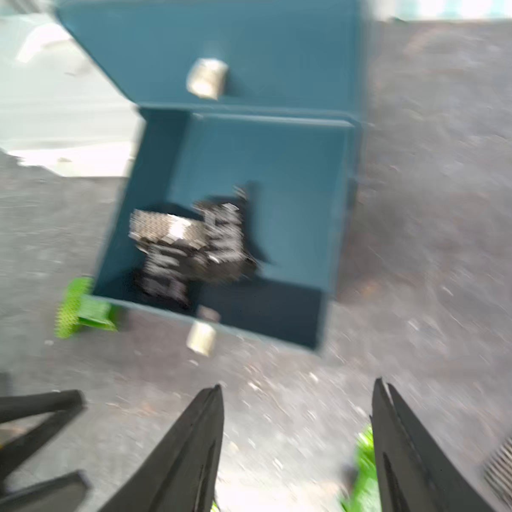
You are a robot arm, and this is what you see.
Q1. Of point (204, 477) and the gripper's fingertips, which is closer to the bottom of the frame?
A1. point (204, 477)

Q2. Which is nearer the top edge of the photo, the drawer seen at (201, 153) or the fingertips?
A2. the drawer seen at (201, 153)

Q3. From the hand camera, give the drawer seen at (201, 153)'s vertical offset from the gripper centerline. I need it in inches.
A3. up: 1.5

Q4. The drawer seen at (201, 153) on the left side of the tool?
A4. yes

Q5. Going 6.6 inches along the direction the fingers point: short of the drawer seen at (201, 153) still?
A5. yes

